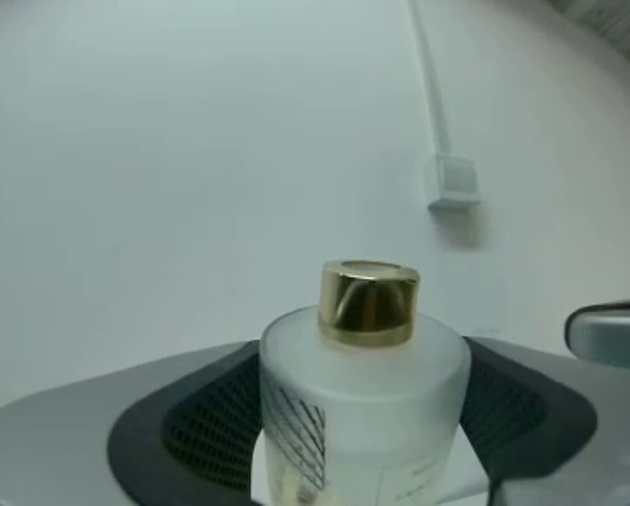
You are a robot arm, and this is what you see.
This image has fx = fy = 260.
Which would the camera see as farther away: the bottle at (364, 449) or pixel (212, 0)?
Pixel (212, 0).
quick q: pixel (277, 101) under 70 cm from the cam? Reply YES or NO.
YES.
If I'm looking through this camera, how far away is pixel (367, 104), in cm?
42.5 cm.
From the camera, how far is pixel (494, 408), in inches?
2.4 in.
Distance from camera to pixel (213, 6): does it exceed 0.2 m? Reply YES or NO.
YES.
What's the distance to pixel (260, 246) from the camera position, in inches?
15.2 in.
